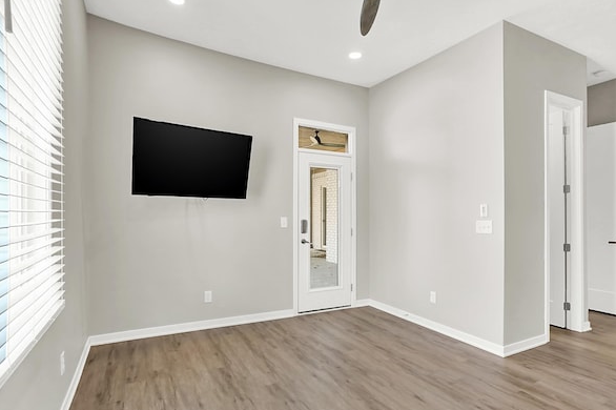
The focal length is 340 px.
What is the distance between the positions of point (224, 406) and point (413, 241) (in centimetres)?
282

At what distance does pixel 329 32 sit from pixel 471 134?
5.78 ft

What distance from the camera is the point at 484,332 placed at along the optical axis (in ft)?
10.9

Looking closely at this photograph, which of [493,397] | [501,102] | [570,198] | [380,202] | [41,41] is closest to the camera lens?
[41,41]

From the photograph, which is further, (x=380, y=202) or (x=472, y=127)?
(x=380, y=202)

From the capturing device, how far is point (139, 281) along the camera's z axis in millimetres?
3425

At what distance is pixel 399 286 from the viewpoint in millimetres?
4357

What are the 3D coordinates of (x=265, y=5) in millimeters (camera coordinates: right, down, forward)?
(-376, -1751, 3032)

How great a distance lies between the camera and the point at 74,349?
2.44 meters

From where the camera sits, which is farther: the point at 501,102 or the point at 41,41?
the point at 501,102

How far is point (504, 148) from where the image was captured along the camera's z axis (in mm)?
3199

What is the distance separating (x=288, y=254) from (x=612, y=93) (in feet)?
15.7

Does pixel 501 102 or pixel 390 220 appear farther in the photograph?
pixel 390 220

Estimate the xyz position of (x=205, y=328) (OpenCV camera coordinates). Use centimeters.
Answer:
(-114, 137, 373)

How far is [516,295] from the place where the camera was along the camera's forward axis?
325 cm

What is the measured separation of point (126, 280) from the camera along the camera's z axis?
3367mm

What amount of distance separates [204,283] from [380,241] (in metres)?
2.38

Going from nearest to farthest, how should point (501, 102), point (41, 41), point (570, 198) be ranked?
point (41, 41), point (501, 102), point (570, 198)

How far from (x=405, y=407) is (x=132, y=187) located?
2873mm

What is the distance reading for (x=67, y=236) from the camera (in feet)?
7.62

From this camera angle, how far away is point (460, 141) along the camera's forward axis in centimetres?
362

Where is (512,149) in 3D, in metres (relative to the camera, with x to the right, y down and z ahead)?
(1.92, -0.52, 3.25)

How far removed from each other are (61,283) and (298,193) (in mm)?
2776
